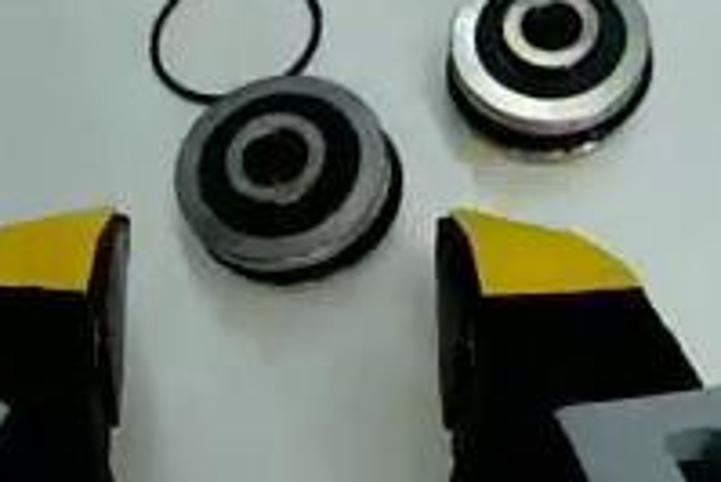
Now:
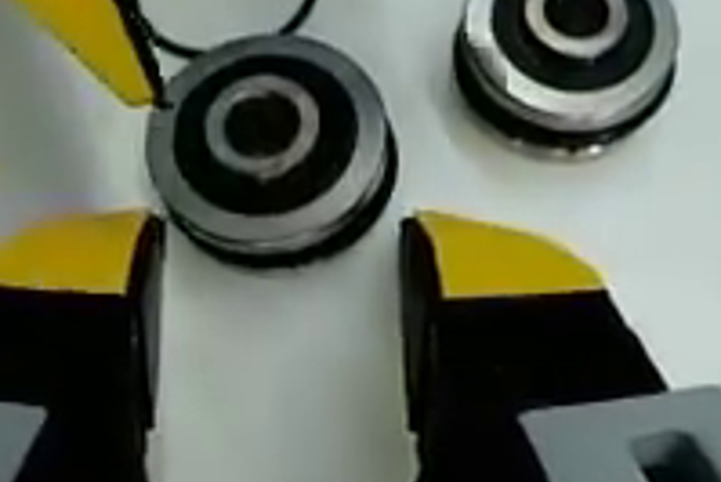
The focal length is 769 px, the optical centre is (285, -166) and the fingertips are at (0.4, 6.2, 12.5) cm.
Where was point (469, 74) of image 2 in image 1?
[459, 92]
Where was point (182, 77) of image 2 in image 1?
[203, 121]
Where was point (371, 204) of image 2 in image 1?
[379, 219]
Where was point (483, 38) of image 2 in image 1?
[469, 58]
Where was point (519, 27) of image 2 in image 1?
[500, 45]
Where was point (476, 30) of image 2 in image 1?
[462, 52]
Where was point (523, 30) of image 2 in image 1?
[503, 48]
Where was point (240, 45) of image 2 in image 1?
[253, 87]
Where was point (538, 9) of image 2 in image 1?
[515, 27]
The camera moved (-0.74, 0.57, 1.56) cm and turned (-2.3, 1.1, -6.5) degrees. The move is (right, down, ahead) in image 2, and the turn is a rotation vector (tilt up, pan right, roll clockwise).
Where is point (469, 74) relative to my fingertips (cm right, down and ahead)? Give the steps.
Match in image 1: (459, 92)
Lens distortion: large, but it mostly cancels out here
Corrected for the turn = (459, 92) rotated by (2.3, -1.1, 6.5) degrees = (413, 74)
Parallax in x = 413 - 469 = -56 px
Pixels from centre = 413 - 285 = 128 px
Depth = (focal length × move right - pixels from centre × move ahead) / parallax = (769 × (-0.74) - 128 × 1.56) / (-56) = (-569.06 - 199.68) / (-56) = -768.74 / (-56) = 13.7 cm
Right of the camera ≈ 3.5 cm
Down from the camera ≈ 4.5 cm
Offset = (right, down, depth) - fingertips = (3.5, 4.5, 13.7) - (0.4, 6.2, 12.5) = (3.1, -1.7, 1.2) cm
Would the fingertips close on that exact spot? maybe
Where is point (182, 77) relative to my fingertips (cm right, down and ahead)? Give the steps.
Match in image 1: (203, 121)
Lens distortion: too large to triangulate
Depth by eye ≈ 13.4 cm
Right of the camera ≈ -1.9 cm
Down from the camera ≈ 4.4 cm
Offset = (right, down, depth) - fingertips = (-1.9, 4.4, 13.4) - (0.4, 6.2, 12.5) = (-2.3, -1.8, 0.9) cm
Would the fingertips close on that exact spot? maybe
